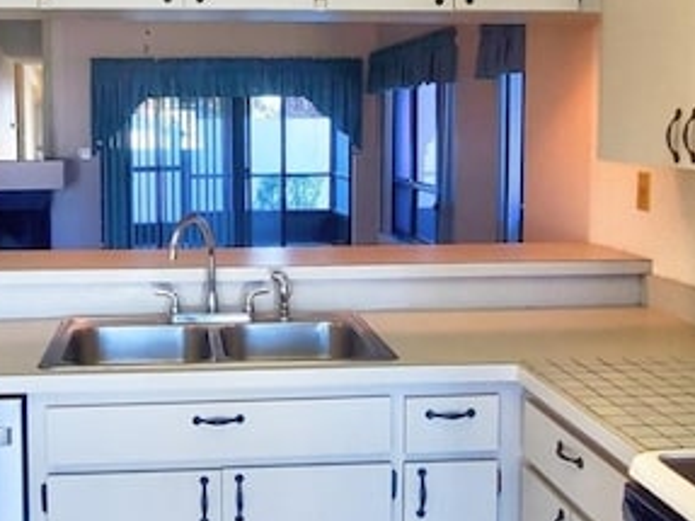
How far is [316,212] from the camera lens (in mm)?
8806

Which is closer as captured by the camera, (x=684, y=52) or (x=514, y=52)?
(x=684, y=52)

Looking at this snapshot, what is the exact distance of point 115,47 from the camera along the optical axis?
7.93m

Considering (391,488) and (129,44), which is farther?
(129,44)

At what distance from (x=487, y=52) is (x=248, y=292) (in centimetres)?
294

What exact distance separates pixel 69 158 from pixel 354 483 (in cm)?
602

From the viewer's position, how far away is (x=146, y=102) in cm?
805

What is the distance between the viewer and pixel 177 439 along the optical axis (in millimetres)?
2208

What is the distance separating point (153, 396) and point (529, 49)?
2221 mm

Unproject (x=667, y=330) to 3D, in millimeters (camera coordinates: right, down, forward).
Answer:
(801, 175, 2525)

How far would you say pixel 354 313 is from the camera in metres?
2.75

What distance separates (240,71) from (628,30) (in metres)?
6.06

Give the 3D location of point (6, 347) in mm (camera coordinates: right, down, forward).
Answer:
(-788, 199, 2400)

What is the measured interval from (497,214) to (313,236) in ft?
10.6

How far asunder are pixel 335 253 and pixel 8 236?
15.4 feet

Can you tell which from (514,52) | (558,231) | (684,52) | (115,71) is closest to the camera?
(684,52)

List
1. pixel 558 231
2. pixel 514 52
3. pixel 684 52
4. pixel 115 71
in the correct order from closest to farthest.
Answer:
pixel 684 52
pixel 558 231
pixel 514 52
pixel 115 71

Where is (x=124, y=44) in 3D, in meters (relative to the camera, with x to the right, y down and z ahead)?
(-1.74, -1.69, 7.93)

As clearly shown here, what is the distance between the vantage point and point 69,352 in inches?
97.5

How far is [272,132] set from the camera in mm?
8542

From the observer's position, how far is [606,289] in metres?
2.84

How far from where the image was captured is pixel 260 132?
851 centimetres

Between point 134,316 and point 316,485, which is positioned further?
point 134,316
